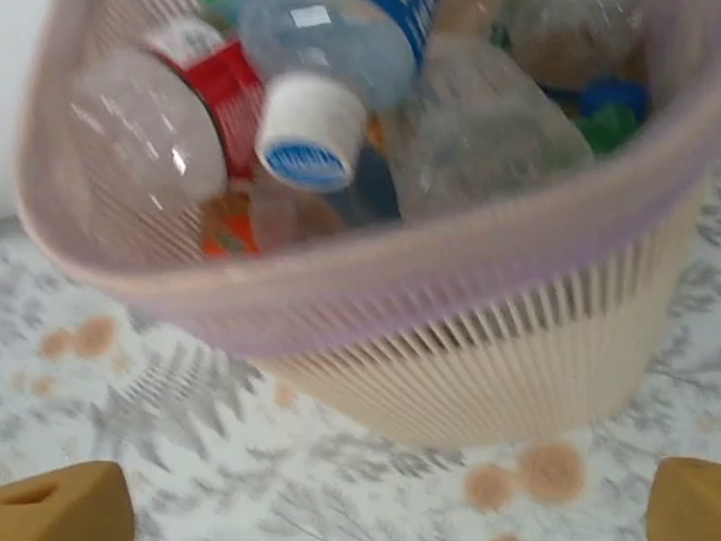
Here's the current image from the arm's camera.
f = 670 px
From where the picture was taken, the spot at <615, 326> is about 25.1 centimetres away.
Between the spot at <140, 162> and the spot at <687, 113>, the one lying at greater depth is the spot at <140, 162>.
Of the spot at <498, 509> and the spot at <163, 41>, the camera is closer to the spot at <163, 41>.
The spot at <633, 381> appears at a camera distance of 37.1 centimetres.
